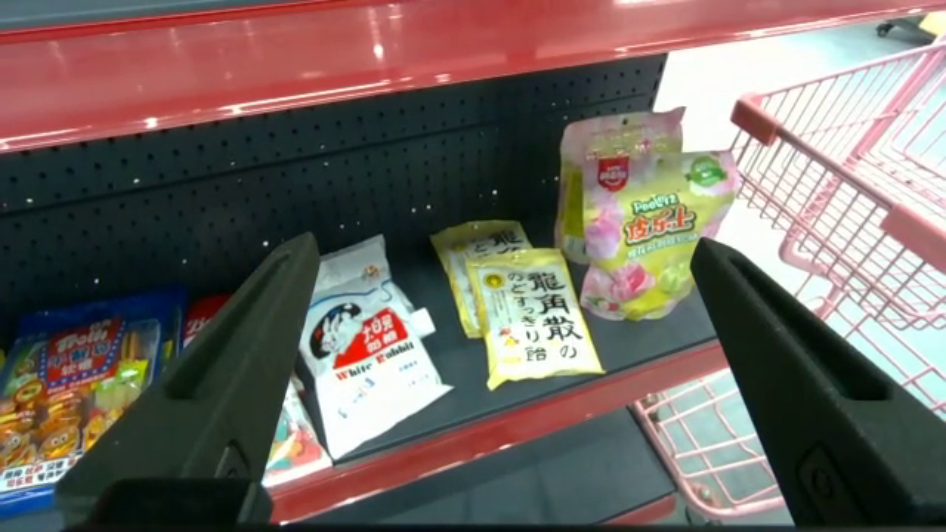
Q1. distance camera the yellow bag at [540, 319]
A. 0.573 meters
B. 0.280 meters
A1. A

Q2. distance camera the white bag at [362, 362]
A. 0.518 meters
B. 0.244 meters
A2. A

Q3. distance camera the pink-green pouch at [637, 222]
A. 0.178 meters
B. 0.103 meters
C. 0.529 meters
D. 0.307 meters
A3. C

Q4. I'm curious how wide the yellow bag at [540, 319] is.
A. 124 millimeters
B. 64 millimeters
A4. A

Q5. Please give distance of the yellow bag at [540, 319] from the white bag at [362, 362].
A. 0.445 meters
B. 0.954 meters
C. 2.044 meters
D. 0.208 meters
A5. D

